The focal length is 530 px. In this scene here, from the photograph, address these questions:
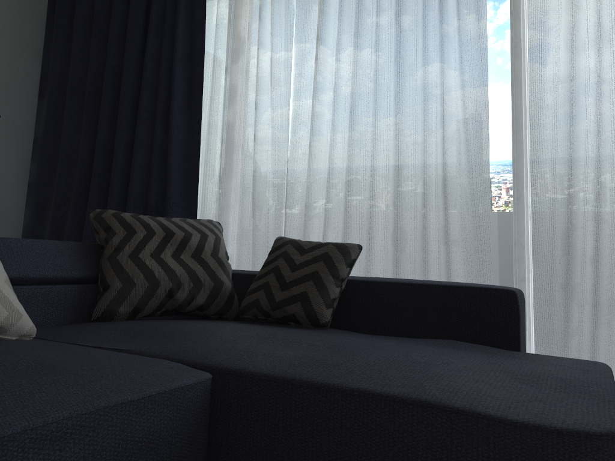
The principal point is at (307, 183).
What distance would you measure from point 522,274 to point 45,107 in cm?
349

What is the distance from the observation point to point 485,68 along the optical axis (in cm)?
259

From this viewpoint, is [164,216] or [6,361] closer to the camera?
[6,361]

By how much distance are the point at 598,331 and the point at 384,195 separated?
3.71 ft

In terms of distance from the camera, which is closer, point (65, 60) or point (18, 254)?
point (18, 254)

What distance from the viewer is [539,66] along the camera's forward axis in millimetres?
2425

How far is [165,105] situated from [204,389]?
2566 mm

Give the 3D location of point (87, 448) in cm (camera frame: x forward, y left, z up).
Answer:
(92, 38, -46)

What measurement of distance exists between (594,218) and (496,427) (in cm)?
154

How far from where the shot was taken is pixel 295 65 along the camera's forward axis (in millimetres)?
3124

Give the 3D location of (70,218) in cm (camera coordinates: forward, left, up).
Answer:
(368, 164, -25)

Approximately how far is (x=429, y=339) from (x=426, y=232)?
36.2 inches

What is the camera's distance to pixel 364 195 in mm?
2817

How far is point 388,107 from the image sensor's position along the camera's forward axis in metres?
2.85

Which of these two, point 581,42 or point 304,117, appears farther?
point 304,117

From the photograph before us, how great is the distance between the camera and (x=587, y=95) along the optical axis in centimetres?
236

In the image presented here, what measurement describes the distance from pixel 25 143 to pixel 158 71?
1.28 m

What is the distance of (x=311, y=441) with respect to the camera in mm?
1157

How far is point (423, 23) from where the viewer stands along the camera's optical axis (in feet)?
9.09

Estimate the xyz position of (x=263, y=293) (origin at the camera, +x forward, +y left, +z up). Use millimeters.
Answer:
(2018, 166, -419)

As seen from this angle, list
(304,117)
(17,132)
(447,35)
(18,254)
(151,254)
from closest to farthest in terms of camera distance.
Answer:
(18,254) < (151,254) < (447,35) < (304,117) < (17,132)

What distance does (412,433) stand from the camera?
3.48 ft

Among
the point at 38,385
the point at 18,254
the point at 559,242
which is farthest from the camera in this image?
the point at 559,242
